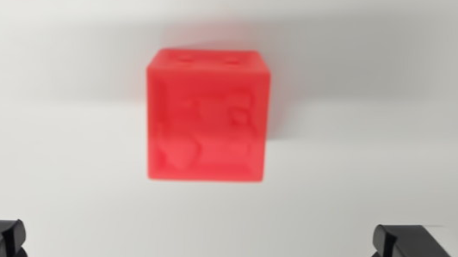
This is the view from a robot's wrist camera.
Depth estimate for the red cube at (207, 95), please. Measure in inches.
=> Depth: 7.5in.
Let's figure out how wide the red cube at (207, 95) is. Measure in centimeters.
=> The red cube at (207, 95): about 5.2cm.
